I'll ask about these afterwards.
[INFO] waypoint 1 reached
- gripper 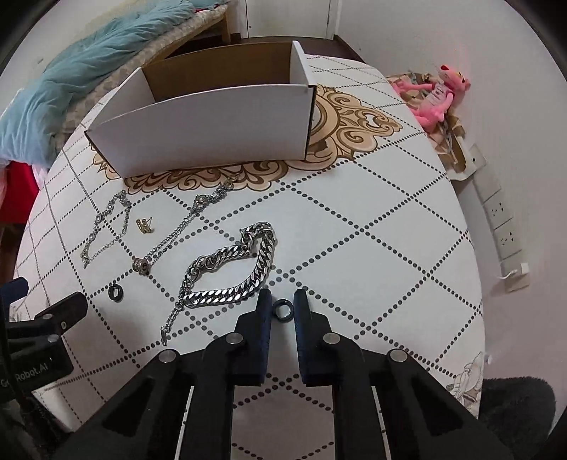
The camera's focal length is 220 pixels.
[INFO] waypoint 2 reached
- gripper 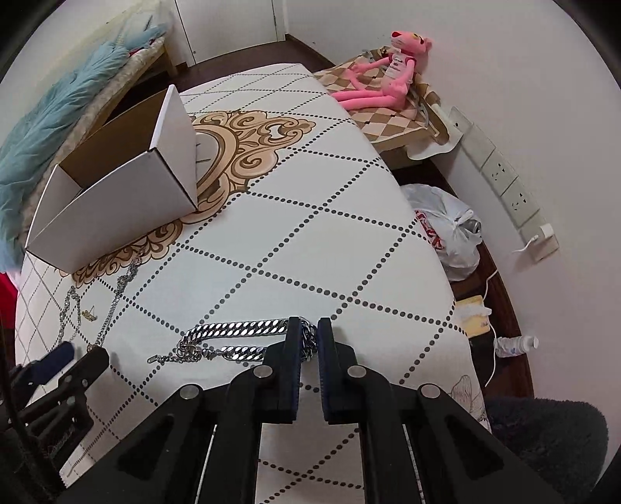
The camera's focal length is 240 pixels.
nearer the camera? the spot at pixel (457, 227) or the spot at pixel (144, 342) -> The spot at pixel (144, 342) is closest.
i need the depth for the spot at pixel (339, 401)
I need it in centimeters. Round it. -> It's roughly 7 cm from the lens.
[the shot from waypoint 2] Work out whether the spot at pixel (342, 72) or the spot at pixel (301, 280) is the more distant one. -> The spot at pixel (342, 72) is further away.
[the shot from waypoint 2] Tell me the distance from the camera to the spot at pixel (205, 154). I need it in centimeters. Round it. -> About 20 cm from the camera.
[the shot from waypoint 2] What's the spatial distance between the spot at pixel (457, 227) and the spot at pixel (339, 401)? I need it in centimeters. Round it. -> 53 cm
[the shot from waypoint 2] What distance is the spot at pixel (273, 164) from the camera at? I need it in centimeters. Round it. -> The spot at pixel (273, 164) sits about 19 cm away.
